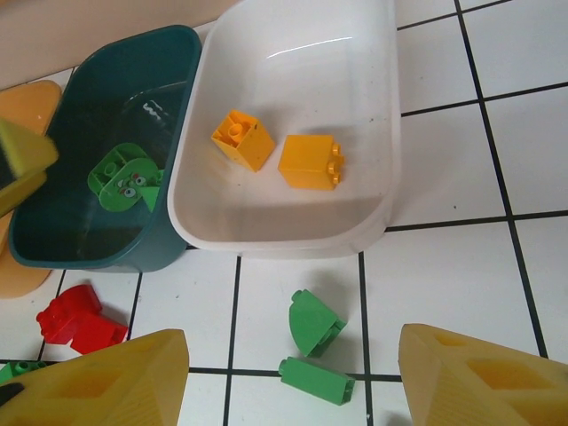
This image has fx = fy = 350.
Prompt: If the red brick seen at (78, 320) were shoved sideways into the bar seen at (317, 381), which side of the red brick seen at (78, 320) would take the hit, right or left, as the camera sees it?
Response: Right.

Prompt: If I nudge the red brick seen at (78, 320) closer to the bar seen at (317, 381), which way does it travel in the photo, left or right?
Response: Right.

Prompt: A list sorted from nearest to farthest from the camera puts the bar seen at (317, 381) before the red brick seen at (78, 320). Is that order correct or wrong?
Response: Correct.

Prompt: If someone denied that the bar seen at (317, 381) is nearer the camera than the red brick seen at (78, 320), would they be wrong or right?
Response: Wrong.

